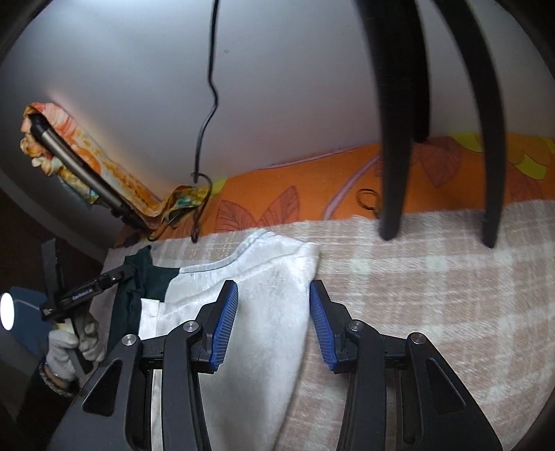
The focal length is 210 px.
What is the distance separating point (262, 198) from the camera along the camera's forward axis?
204 mm

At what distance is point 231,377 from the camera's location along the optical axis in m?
0.118

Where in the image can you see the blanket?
(434,295)

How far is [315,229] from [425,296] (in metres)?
0.084

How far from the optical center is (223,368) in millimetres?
124

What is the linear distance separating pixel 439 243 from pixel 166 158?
317mm

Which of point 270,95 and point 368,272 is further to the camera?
point 270,95

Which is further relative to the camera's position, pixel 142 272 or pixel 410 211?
pixel 142 272

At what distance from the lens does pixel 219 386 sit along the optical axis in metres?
0.117

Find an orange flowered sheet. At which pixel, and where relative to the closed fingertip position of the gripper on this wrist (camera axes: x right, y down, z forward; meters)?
[295, 198], offset (0.017, -0.064, 0.053)

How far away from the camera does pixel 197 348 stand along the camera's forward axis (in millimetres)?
70

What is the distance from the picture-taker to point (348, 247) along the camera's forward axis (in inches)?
4.93

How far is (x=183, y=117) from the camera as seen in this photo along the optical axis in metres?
0.203

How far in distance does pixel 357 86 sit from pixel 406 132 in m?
0.111

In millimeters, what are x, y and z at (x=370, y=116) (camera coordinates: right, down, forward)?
(90, -106, 165)

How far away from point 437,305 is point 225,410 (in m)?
0.146

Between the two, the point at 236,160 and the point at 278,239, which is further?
the point at 236,160

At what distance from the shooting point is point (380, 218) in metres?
0.111

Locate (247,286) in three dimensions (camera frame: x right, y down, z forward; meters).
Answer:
(-0.019, 0.040, 0.149)
